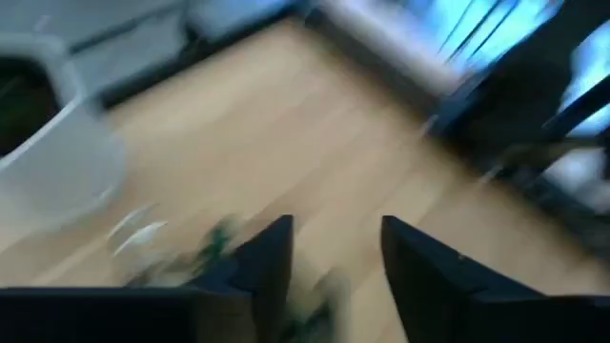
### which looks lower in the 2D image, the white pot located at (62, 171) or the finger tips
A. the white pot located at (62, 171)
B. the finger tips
B

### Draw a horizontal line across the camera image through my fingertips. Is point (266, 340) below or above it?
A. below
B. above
A

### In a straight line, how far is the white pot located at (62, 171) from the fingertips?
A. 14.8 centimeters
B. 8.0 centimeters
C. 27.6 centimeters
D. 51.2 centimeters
C

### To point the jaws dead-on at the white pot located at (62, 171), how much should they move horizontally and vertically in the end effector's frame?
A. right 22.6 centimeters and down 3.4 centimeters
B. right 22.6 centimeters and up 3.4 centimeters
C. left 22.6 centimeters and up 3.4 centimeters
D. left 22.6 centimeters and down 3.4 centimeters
D

